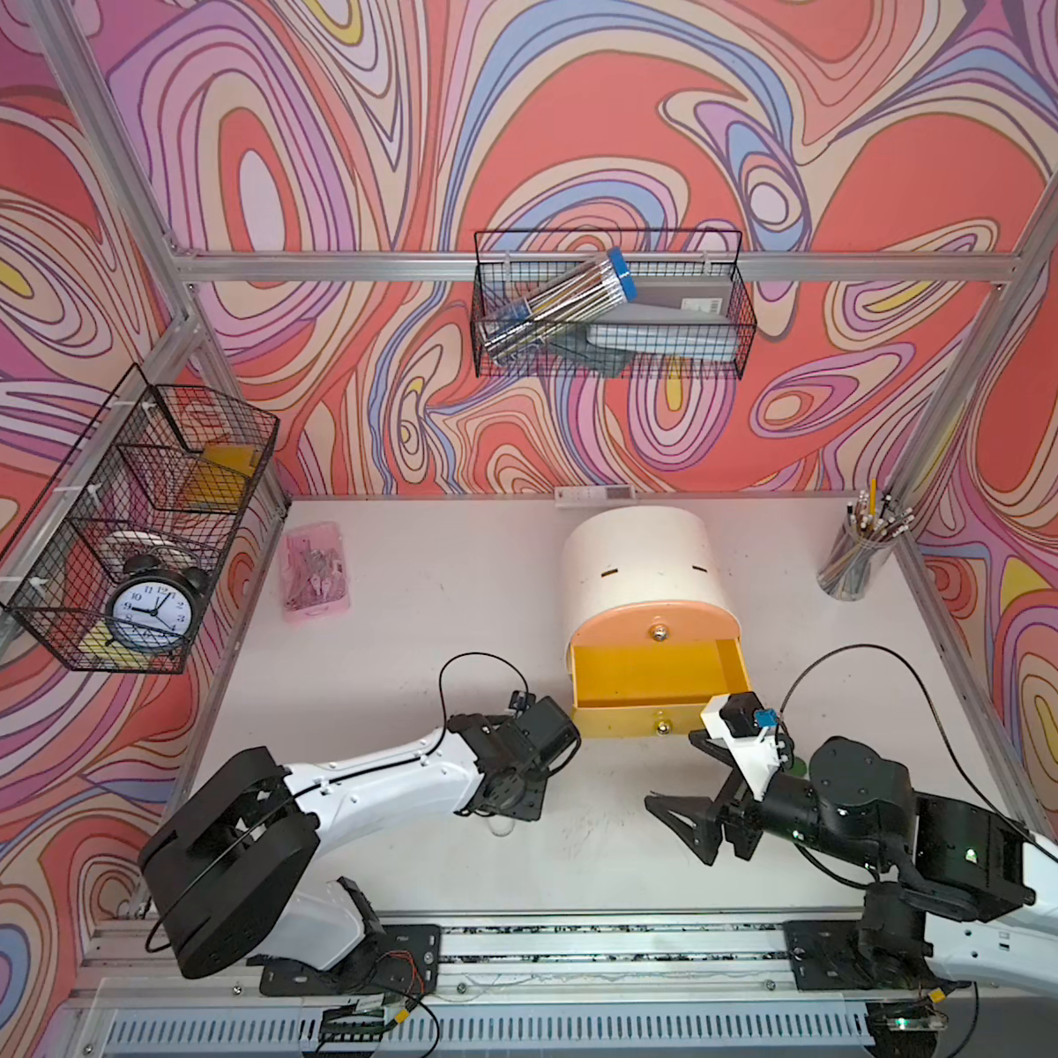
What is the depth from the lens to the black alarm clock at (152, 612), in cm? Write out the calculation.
Edges: (139, 654), (164, 569)
Actual span ≈ 9.1 cm
Span in pixels = sqrt((164 - 139)^2 + (654 - 569)^2) = 89 px
Focal length ≈ 650 px
Distance from the camera = focal length * actual span / span in pixels = 650 * 9.1 / 89 = 66.5 cm
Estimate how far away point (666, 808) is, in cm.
61.6
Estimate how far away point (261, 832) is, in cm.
48.1
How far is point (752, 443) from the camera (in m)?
1.181
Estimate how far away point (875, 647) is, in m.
0.561
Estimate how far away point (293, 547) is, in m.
1.140
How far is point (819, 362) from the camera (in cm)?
105.8
